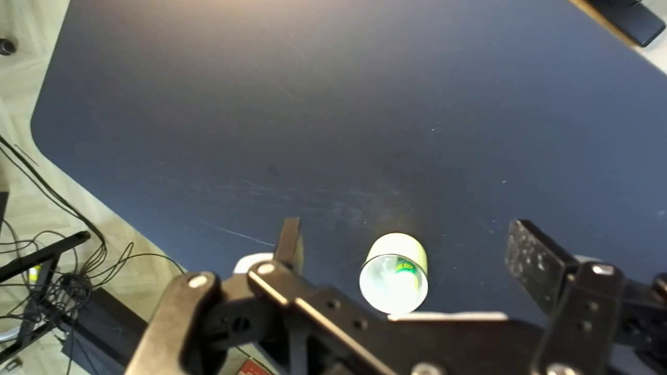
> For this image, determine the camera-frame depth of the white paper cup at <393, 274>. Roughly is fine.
roughly 22 in
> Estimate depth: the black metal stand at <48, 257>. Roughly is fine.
roughly 65 in
